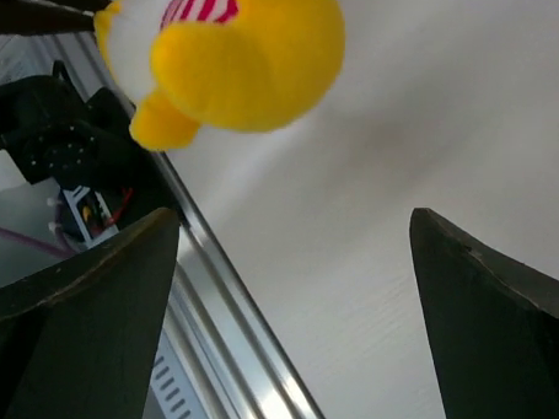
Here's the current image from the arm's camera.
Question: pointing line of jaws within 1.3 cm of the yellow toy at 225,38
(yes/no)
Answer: no

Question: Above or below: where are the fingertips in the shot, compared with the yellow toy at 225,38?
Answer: below

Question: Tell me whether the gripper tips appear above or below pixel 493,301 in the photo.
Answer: above

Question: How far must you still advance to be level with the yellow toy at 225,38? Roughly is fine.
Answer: 0.08 m

